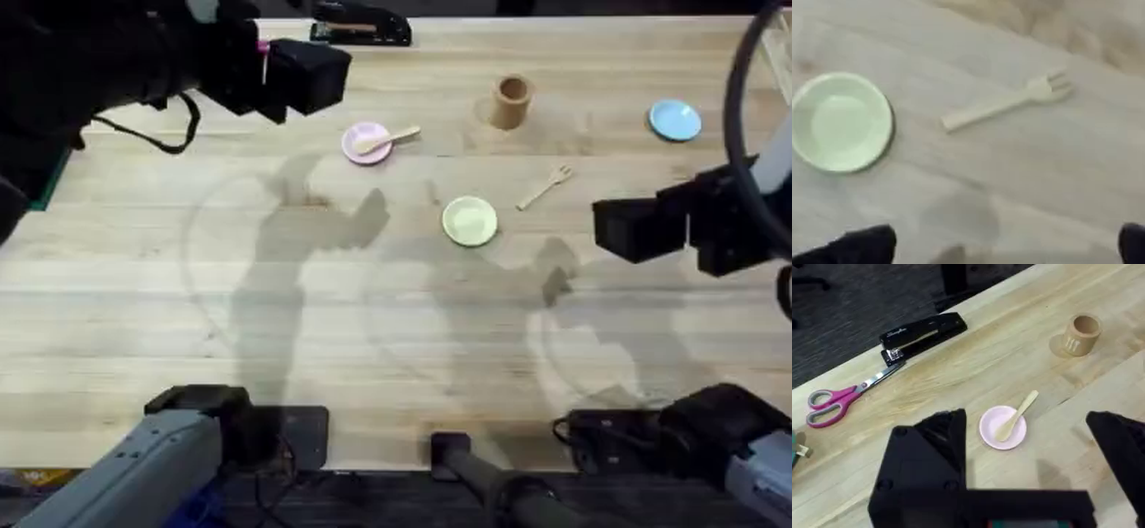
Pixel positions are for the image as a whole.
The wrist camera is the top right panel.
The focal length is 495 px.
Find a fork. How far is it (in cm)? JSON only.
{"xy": [1007, 103], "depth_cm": 40.4}
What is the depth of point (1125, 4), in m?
0.427
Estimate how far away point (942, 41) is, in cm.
41.0
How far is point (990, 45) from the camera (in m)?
0.413
